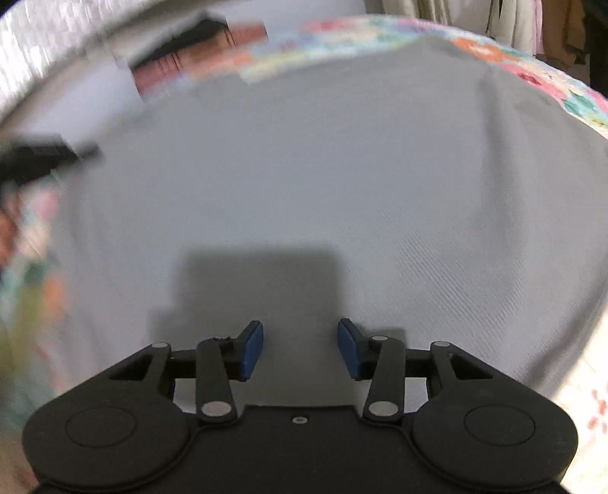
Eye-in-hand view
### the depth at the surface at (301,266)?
195 mm

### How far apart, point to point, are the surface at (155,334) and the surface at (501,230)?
270 mm

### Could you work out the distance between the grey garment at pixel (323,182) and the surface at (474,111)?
216 mm

